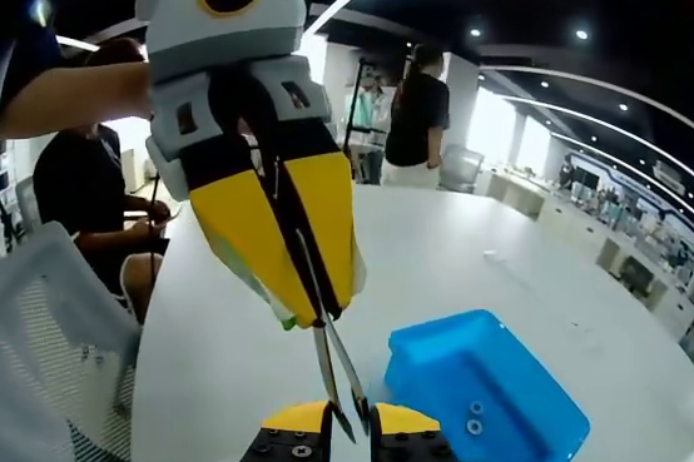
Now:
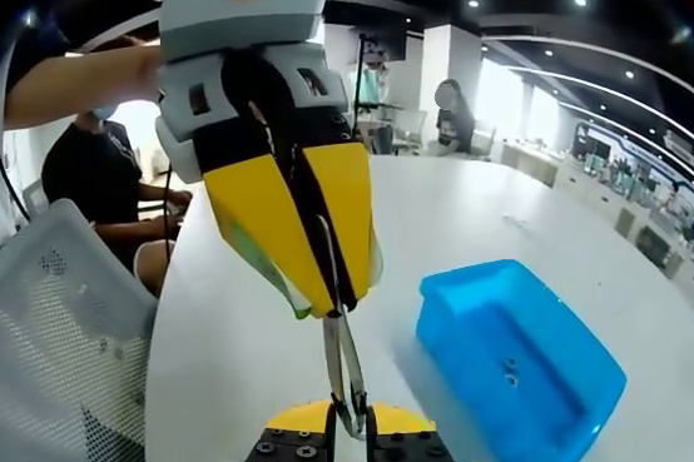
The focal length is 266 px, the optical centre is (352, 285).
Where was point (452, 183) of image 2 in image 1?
[437, 217]
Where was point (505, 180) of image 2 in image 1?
[489, 215]
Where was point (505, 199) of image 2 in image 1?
[487, 236]
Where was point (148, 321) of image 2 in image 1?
[132, 344]
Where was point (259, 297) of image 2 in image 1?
[239, 332]
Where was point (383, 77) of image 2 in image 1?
[379, 100]
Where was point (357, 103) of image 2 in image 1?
[350, 126]
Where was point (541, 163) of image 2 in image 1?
[528, 193]
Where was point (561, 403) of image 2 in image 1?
[524, 446]
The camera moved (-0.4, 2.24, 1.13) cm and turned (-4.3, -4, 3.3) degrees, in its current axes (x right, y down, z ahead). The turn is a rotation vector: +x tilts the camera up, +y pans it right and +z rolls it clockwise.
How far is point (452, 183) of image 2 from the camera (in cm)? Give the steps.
Same point in image 1: (437, 217)
Lens distortion: too large to triangulate
Estimated depth ≈ 58.2 cm
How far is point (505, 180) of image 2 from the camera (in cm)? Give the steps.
Same point in image 1: (489, 215)
Lens distortion: too large to triangulate
Estimated depth ≈ 71.3 cm
